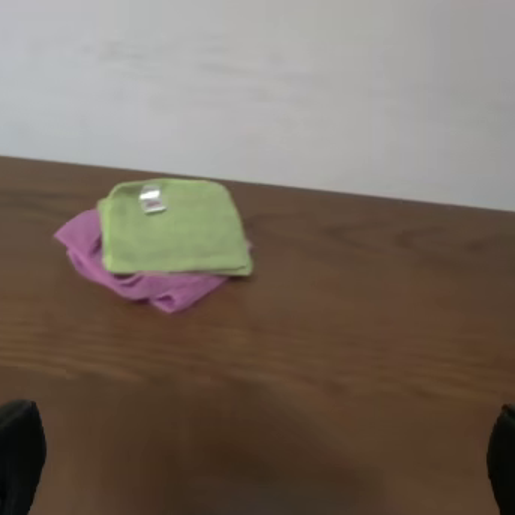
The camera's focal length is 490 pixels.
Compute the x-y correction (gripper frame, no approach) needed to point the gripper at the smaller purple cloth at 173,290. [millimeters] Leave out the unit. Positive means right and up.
[-88, -174]
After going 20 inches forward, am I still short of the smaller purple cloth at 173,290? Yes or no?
no
